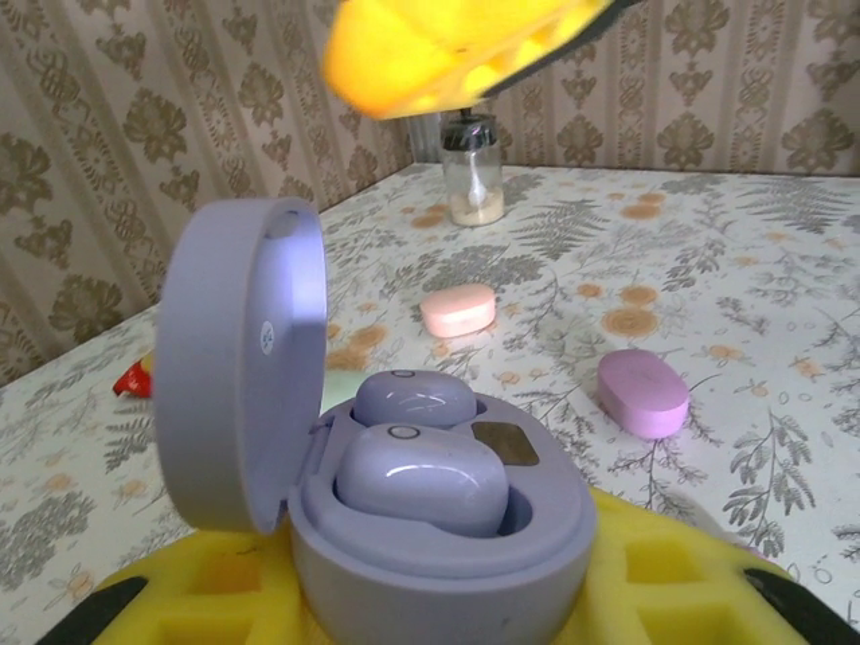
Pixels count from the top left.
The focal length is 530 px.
The real-world width of the pale pink case at (457, 311) is close to 4 centimetres.
The maximum extent of the pale pink case at (457, 311) is roughly 6 centimetres.
The straight-line distance between the purple charging case at (444, 565) and the pale pink case at (457, 311) is 35 centimetres.
In camera coordinates, the purple charging case at (444, 565) has a depth of 5 centimetres.
